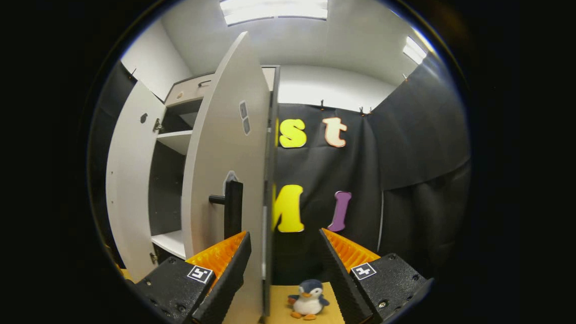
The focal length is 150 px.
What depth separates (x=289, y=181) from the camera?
34.81 inches

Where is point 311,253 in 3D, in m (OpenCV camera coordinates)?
(0.156, 0.615, 0.749)

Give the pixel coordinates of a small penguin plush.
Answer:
(309, 299)

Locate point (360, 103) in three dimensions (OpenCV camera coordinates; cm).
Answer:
(68.8, -65.2, 119.6)

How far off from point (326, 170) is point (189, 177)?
2.792 ft

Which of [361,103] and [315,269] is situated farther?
[361,103]

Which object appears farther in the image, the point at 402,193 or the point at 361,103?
the point at 361,103

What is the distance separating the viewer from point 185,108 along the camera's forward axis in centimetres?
53.9

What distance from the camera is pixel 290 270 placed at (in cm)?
70.3

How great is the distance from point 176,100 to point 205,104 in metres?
0.572

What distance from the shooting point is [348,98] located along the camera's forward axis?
1.204 m

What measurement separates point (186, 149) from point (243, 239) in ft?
2.306

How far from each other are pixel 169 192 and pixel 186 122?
0.436 meters

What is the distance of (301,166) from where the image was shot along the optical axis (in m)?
0.916

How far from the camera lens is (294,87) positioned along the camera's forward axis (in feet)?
4.005

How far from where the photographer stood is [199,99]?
49.6 cm

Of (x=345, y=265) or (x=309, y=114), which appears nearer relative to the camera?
(x=345, y=265)

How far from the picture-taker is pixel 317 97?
117.7 centimetres
